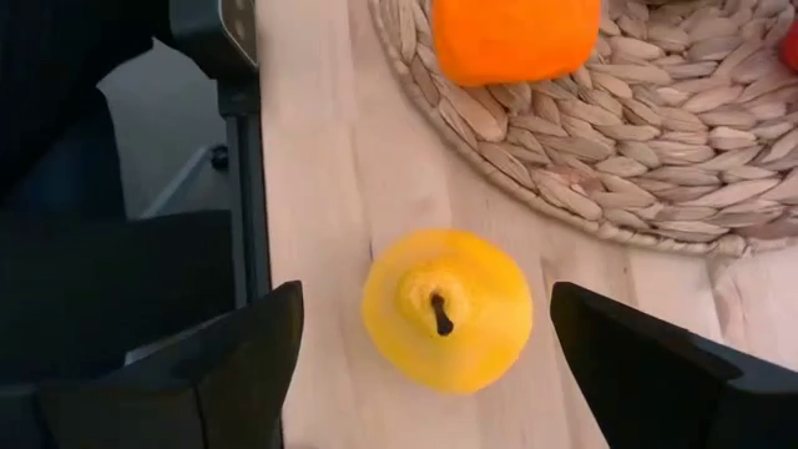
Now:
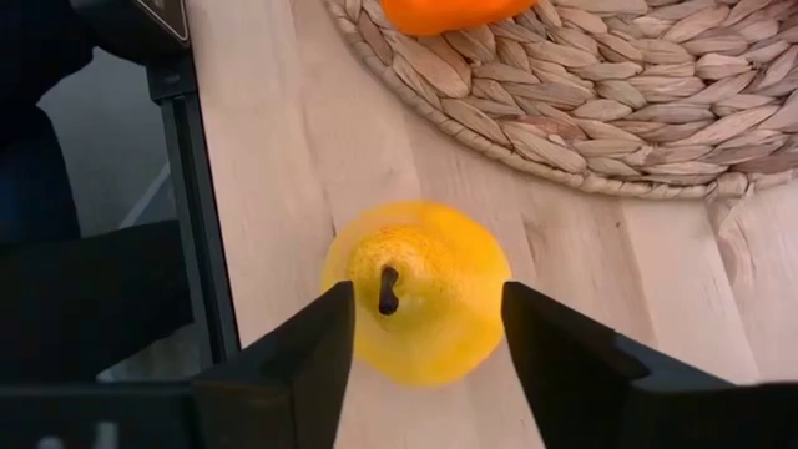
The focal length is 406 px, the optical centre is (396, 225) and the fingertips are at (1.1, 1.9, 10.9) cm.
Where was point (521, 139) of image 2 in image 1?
[547, 185]
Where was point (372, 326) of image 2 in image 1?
[415, 340]
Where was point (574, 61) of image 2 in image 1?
[600, 120]
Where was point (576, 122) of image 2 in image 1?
[597, 175]
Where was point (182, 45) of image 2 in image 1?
[253, 70]
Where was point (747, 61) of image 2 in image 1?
[754, 137]
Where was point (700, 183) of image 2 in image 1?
[702, 242]
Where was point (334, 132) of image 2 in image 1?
[380, 161]
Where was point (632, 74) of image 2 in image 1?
[651, 137]
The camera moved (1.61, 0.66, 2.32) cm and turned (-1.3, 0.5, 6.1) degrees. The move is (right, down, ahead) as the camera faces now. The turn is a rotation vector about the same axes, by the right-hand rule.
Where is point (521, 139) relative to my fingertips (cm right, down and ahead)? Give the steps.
Same point in image 1: (547, 185)
Lens distortion: small
Corrected for the turn = (547, 185) rotated by (1.3, -0.5, -6.1) degrees = (538, 160)
Disparity in y = 160 - 139 = 21 px
Pixels from centre = 160 - 225 = -65 px
Depth = (focal length * move down - pixels from centre * move ahead) / disparity = (406 * 0.66 - (-65) * 2.32) / 21 = (267.96 - (-150.8)) / 21 = 418.76 / 21 = 19.9 cm
Right of the camera = (x - centre x) * depth / focal length = (521 - 396) * 19.9 / 406 = 6.1 cm
Down from the camera = (y - centre y) * depth / focal length = (139 - 225) * 19.9 / 406 = -4.2 cm
Offset = (right, down, depth) - fingertips = (6.1, -4.2, 19.9) - (1.1, 1.9, 10.9) = (5.0, -6.1, 9.0) cm
Would the fingertips close on that exact spot? no
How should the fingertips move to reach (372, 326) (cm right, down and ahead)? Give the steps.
Same point in image 1: (415, 340)
Lens distortion: small
Corrected for the turn = (415, 340) rotated by (1.3, -0.5, -6.1) degrees = (423, 328)
Disparity in x = 423 - 372 = 51 px
Pixels from centre = 423 - 396 = 27 px
Depth = (focal length * move right - pixels from centre * move ahead) / disparity = (406 * 1.61 - 27 * 2.32) / 51 = (653.66 - 62.64) / 51 = 591.02 / 51 = 11.6 cm
Right of the camera = (x - centre x) * depth / focal length = (372 - 396) * 11.6 / 406 = -0.7 cm
Down from the camera = (y - centre y) * depth / focal length = (326 - 225) * 11.6 / 406 = 2.9 cm
Offset = (right, down, depth) - fingertips = (-0.7, 2.9, 11.6) - (1.1, 1.9, 10.9) = (-1.8, 1.0, 0.7) cm
Would the fingertips close on that exact spot? maybe
